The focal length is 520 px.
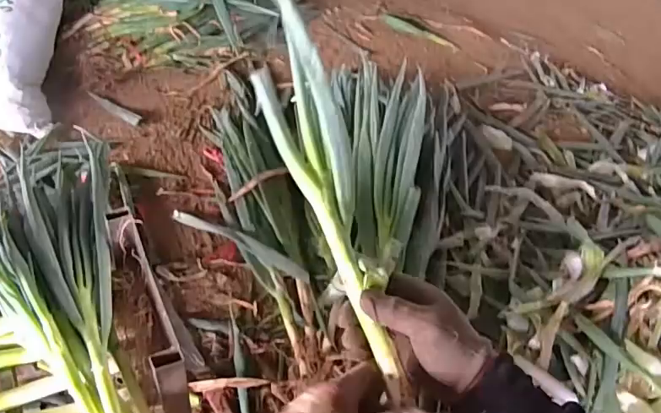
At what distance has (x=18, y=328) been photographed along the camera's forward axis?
65.9 cm

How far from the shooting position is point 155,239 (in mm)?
1128

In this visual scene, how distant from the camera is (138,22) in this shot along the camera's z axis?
161.3cm

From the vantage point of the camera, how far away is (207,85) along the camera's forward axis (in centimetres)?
157.2

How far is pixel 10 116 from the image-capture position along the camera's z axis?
1275 mm

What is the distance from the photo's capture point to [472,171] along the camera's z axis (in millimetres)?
1400

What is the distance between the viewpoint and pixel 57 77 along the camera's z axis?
1449mm
